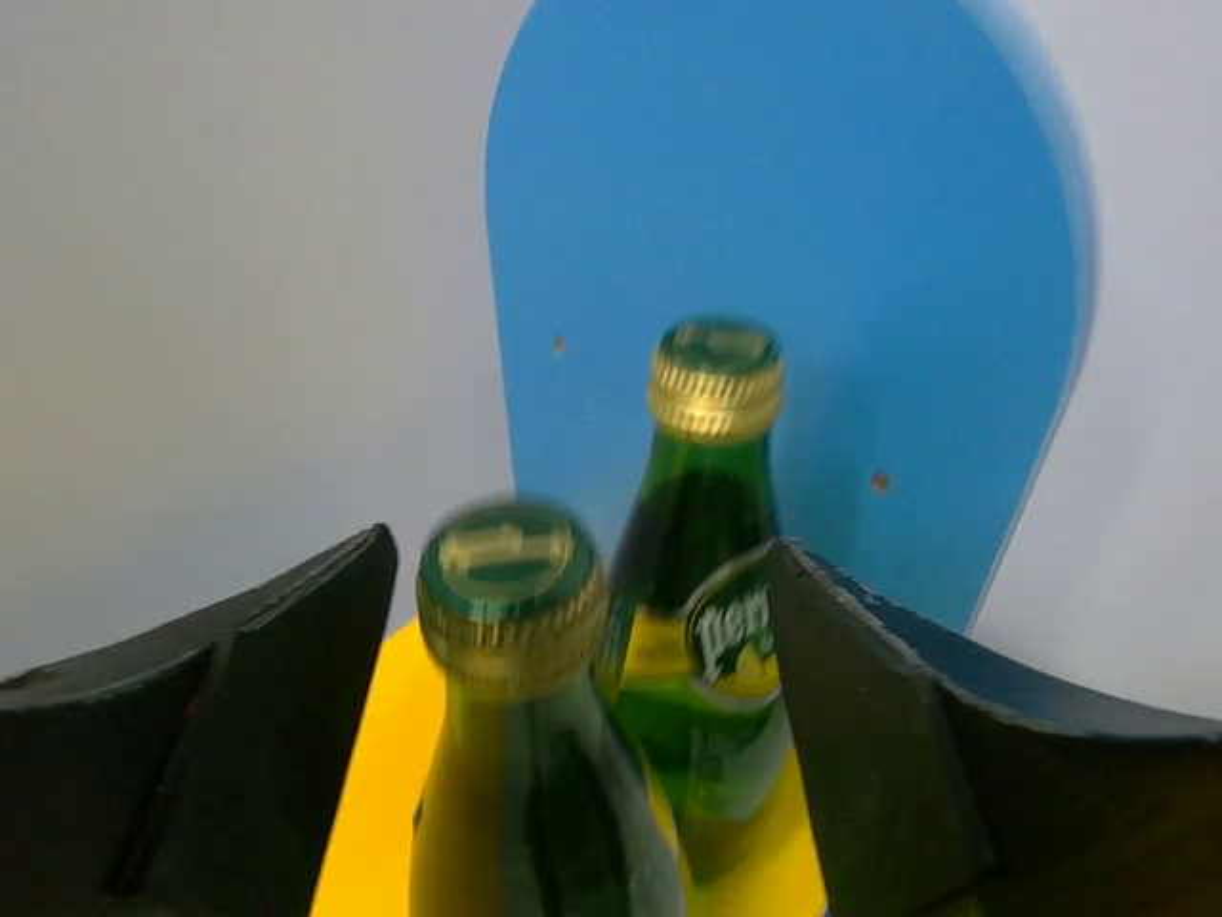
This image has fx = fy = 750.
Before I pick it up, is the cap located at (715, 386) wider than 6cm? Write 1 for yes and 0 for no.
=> 0
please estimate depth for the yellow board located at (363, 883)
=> 24.1cm.
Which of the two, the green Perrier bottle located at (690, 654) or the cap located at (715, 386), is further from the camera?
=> The green Perrier bottle.
